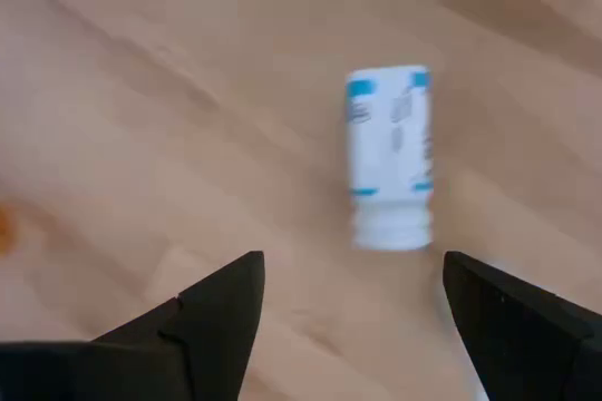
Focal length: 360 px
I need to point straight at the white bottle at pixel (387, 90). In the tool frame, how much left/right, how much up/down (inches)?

To center the white bottle at pixel (387, 90) on the tool axis, the gripper moves 0.7 in right and 1.8 in up.

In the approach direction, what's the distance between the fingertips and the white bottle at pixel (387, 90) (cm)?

Counting only the direction the gripper points, the white bottle at pixel (387, 90) is ahead of the jaw tips by 6.7 cm.

